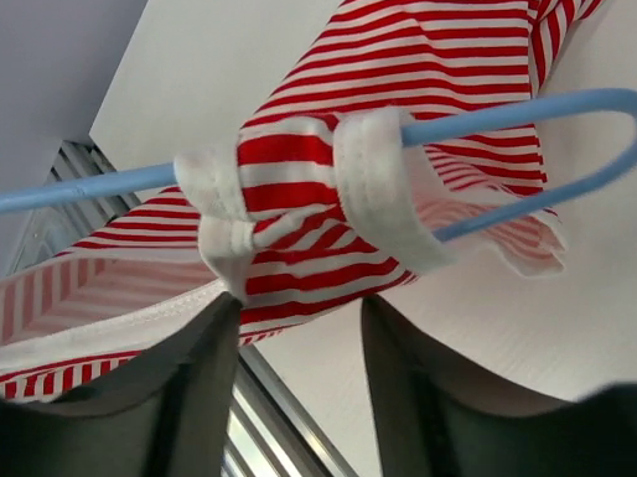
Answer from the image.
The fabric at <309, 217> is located 3.9 cm from the end effector's fingertips.
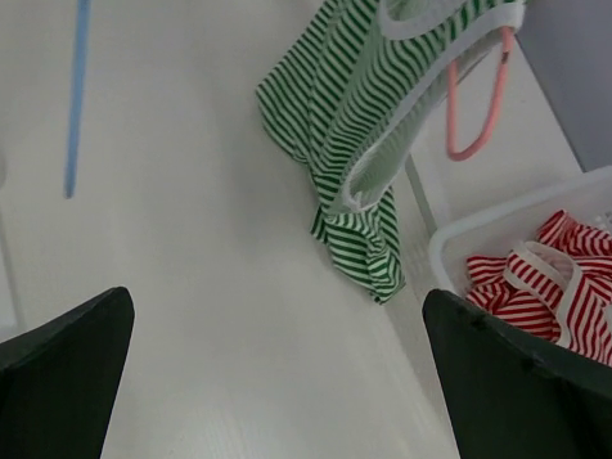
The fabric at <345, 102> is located 32.1 cm from the end effector's fingertips.
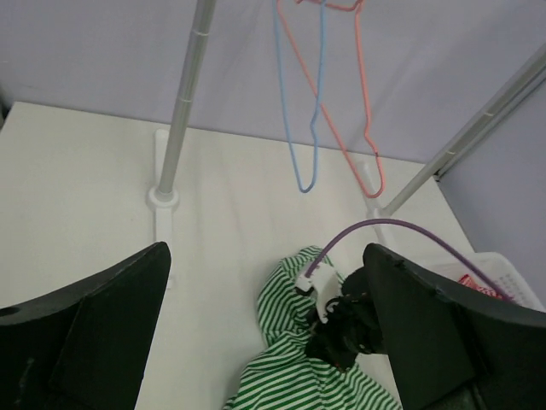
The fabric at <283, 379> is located 41.1 cm from the end effector's fingertips.
